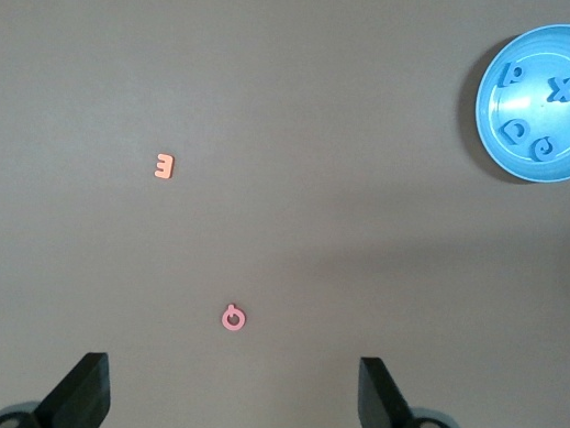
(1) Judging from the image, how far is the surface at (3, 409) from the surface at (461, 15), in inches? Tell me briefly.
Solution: The distance is about 34.2 inches.
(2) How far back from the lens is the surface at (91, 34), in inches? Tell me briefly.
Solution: The camera is 21.9 inches from the surface at (91, 34).
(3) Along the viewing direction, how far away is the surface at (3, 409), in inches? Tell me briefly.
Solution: Somewhere near 24.4 inches.
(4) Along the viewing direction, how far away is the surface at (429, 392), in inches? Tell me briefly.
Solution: Somewhere near 25.3 inches.
